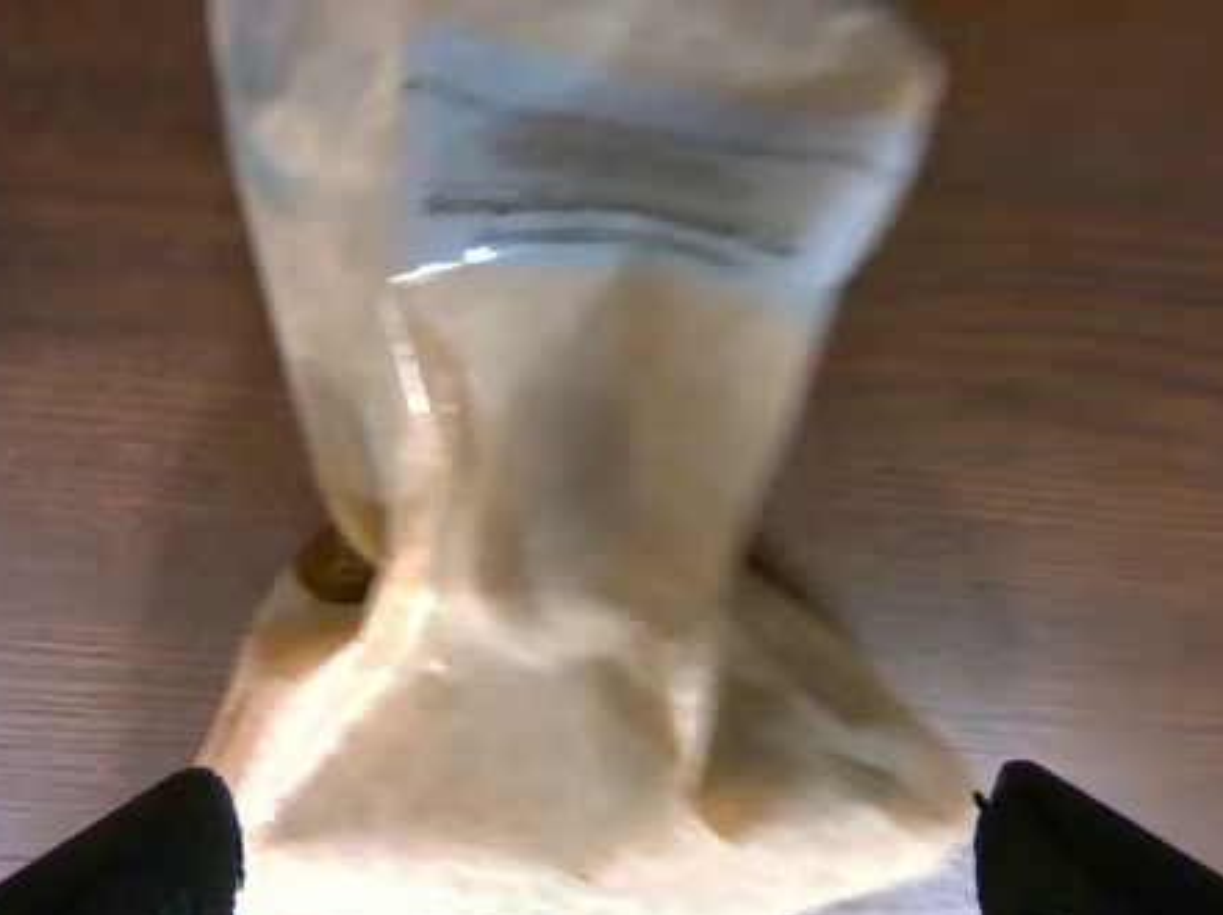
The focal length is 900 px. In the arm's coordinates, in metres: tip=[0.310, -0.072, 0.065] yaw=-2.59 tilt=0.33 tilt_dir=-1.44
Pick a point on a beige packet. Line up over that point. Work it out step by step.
Beige packet: at (569, 761)
Spot straight below the gripper: (589, 692)
Gap right in the image ≈ -0.003 m
Gap up in the image ≈ -0.011 m
Image right, in the arm's axes = (cos(yaw), sin(yaw)) = (cos(-2.59), sin(-2.59)) = (-0.852, -0.524)
Image up, in the arm's axes = (-sin(yaw), cos(yaw)) = (0.524, -0.852)
Move = gap right · image right + gap up · image up = -0.003 · (-0.852, -0.524) + (-0.011) · (0.524, -0.852) = (-0.003, 0.011) m
Goal = tip + move = (0.310, -0.072) + (-0.003, 0.011) = (0.307, -0.061) m
Distance to move = √((-0.003)² + 0.011²) = 0.011 m
Lined up before moving (within 0.02 m)? 0.011 < 0.02, so yes
